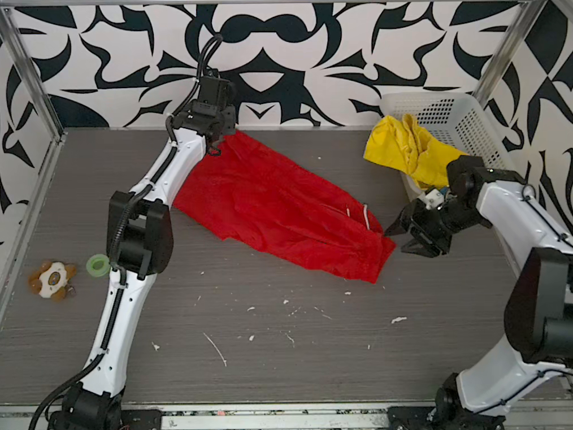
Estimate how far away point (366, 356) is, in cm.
85.1
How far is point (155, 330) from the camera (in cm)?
87.7
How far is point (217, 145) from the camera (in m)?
1.199
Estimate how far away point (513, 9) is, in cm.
101.3
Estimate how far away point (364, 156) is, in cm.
113.5
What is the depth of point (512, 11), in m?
1.016
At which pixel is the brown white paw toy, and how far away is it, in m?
(53, 279), 0.912 m
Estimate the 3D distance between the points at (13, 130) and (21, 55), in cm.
18.7
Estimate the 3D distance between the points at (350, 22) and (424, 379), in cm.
79.5
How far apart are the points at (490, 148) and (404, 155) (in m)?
0.262
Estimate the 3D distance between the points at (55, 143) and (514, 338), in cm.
120.7
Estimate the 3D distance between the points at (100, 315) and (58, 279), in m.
0.291
